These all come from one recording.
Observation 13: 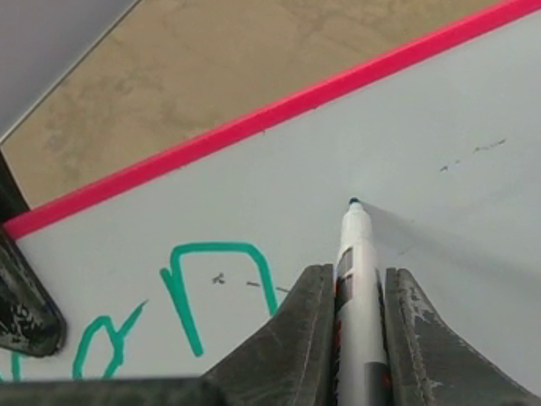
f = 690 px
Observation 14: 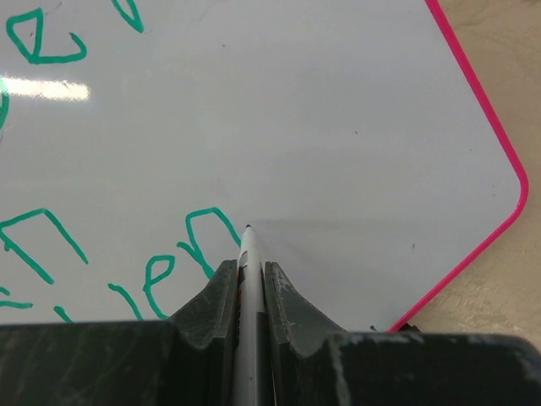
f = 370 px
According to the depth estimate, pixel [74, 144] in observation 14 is 17 cm from the camera.
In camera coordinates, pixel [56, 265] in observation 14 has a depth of 18 cm.
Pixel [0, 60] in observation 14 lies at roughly 15 cm from the camera.
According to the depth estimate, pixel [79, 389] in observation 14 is 3 cm from the camera.
